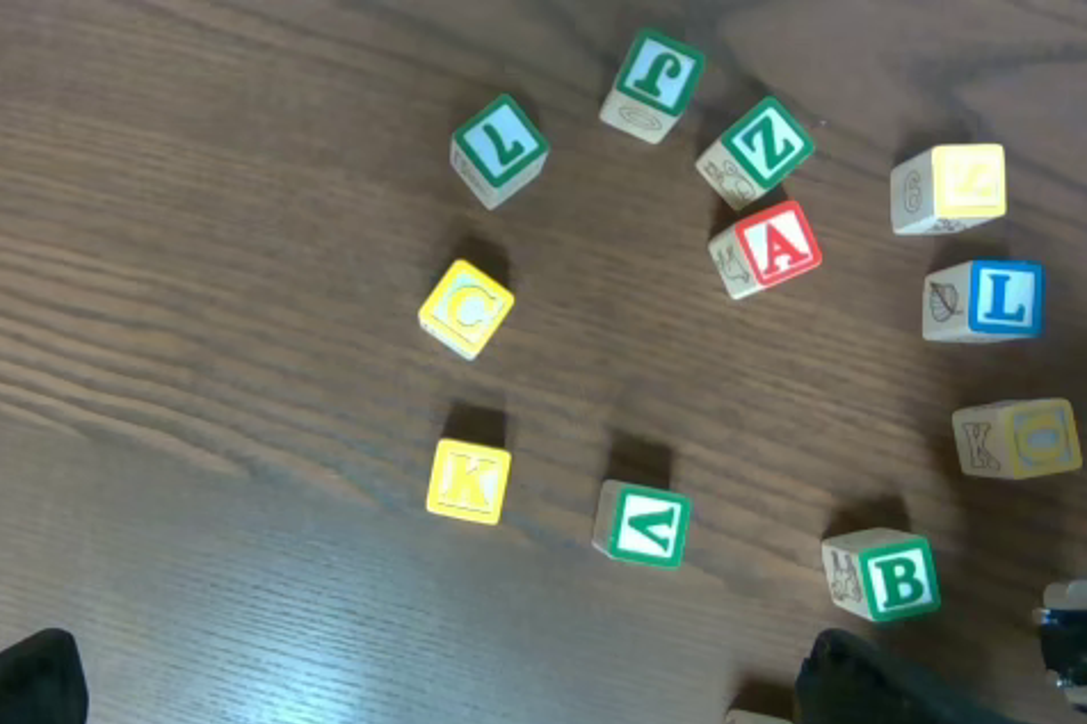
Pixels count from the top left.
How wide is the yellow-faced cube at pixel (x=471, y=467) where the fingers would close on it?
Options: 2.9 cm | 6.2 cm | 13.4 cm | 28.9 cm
2.9 cm
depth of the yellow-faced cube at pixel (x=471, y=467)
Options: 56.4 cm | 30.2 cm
30.2 cm
